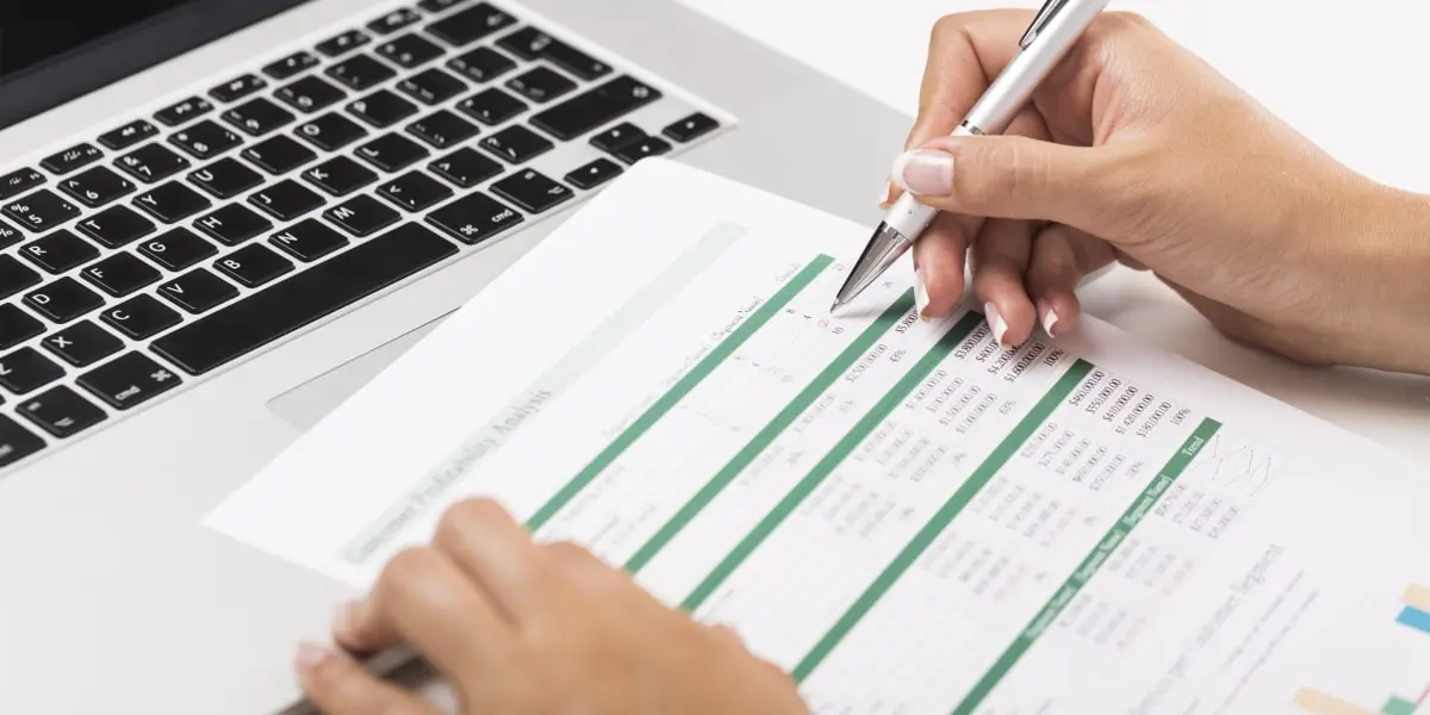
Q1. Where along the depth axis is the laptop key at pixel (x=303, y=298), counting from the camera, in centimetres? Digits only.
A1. 70.8

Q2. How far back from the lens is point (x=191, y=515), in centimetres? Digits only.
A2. 64.2

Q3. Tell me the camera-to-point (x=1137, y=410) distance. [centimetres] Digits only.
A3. 67.7

